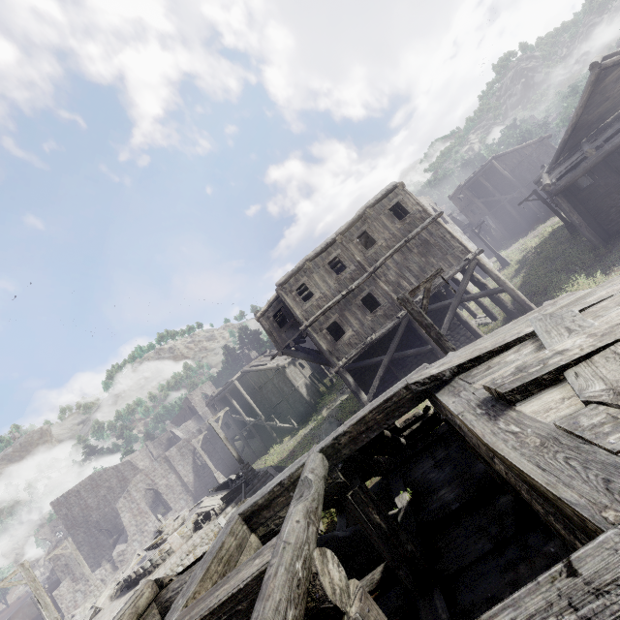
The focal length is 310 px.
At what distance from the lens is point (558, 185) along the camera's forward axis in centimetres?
1719

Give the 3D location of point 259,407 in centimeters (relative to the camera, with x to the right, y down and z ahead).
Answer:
(-643, 1231, 3919)

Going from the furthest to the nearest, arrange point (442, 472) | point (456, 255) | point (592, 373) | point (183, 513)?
point (183, 513) > point (456, 255) > point (442, 472) > point (592, 373)

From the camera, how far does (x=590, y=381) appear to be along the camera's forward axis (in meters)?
2.16

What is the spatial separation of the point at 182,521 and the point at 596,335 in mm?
24752

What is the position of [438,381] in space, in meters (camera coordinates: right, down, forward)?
(1.67, 0.93, 4.04)

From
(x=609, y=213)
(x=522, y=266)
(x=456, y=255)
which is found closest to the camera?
(x=456, y=255)

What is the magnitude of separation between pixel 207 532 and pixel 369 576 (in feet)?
43.7

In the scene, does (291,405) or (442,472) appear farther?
(291,405)

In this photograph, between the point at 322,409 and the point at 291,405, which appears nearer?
the point at 322,409

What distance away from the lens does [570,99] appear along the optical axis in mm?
42719

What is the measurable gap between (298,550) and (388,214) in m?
16.4

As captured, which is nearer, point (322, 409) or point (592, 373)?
point (592, 373)

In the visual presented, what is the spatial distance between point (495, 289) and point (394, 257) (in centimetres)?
536

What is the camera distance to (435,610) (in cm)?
493

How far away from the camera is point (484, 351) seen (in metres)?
4.03

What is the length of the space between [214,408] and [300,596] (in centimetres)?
4066

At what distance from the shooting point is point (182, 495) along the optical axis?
3834 cm

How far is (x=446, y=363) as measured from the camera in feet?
14.3

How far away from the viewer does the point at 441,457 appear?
884 centimetres

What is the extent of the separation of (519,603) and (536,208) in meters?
48.1

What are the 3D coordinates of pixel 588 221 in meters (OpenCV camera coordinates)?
(16.51, -5.25, 18.38)

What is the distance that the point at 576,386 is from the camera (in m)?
2.20
